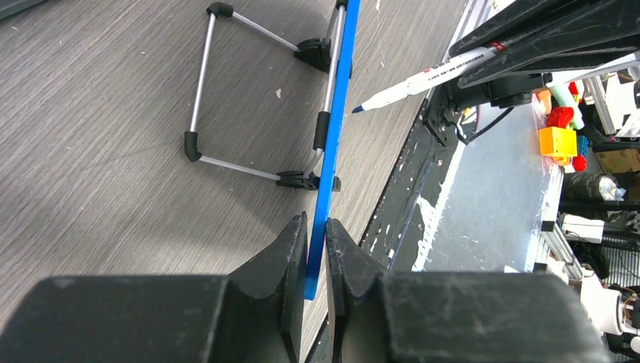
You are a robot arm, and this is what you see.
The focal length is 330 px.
[request] The spot at pixel (90, 251) to the spot at pixel (410, 72), how far in inches? Format: JSON
[reply] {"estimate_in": 18.1}
[request] Which object, the spot at pixel (90, 251) or the spot at pixel (271, 132), has more distance to the camera? Format: JSON
[reply] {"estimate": "spot at pixel (271, 132)"}
[request] How much is the distance from the spot at pixel (183, 269) to the spot at pixel (359, 69) in inches? Format: JSON
[reply] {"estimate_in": 12.5}
[request] quick q: the spot at pixel (16, 113) under 17 in from the cam? Format: JSON
[reply] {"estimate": true}
[request] Is the spot at pixel (410, 72) further away from the camera than the spot at pixel (183, 269)? Format: JSON
[reply] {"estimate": true}
[request] Identify whichever of the spot at pixel (481, 96) and the spot at pixel (359, 69) lies farther from the camera. Format: JSON
[reply] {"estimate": "spot at pixel (481, 96)"}
